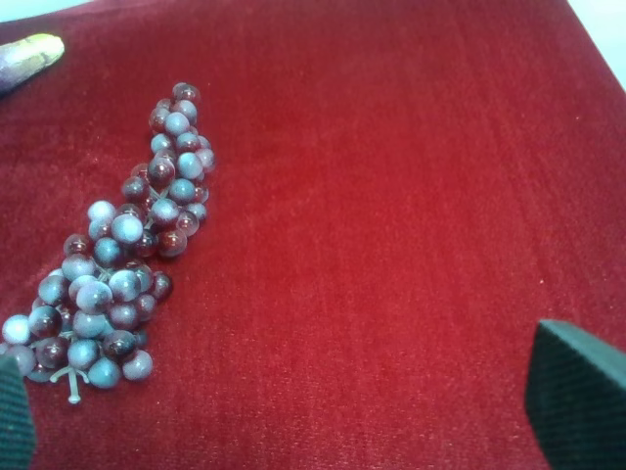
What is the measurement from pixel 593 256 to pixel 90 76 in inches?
16.68

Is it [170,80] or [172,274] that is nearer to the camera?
[172,274]

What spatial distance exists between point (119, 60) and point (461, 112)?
29.9 centimetres

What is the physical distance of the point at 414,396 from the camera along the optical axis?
0.341m

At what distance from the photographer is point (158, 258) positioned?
1.346ft

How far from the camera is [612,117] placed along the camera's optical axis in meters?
0.455

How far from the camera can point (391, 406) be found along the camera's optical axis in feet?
1.110

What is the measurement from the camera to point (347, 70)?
0.505 m

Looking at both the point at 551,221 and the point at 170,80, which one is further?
the point at 170,80

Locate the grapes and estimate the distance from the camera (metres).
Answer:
[122,246], 0.393 metres

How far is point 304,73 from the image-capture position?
1.658ft

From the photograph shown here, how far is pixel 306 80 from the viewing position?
50.0cm

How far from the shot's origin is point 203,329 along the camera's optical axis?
376mm

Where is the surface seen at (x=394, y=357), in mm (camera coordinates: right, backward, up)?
(45, -355, -65)

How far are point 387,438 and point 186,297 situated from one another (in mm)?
156

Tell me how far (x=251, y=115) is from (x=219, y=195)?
84 mm

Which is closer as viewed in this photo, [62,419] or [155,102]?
[62,419]

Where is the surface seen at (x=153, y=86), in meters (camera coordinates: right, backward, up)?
(-0.140, -0.509, 0.136)
